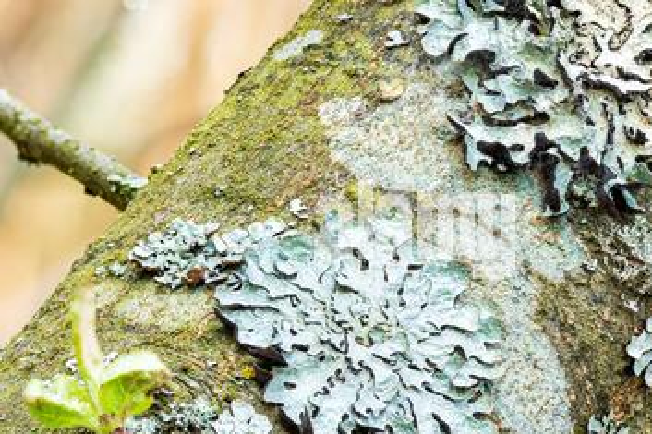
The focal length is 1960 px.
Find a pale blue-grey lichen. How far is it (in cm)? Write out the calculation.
Pixel: (368, 338)
Opposite edges: (242, 268), (490, 409)
Size in pixels = sqrt((490 - 242)^2 + (409 - 268)^2) = 285 px
Physical size: about 4.7 cm
Distance from the camera = focal length * physical size / size in pixels = 1960 * 4.7 / 285 = 32.3 cm
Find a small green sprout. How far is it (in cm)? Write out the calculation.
Pixel: (95, 381)
Opposite edges: (34, 418), (150, 351)
Size in pixels = sqrt((150 - 34)^2 + (418 - 351)^2) = 134 px
Physical size: about 2.0 cm
Distance from the camera = focal length * physical size / size in pixels = 1960 * 2.0 / 134 = 29.3 cm
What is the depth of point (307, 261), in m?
0.33
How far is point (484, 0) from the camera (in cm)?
35.9
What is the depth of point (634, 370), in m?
0.34
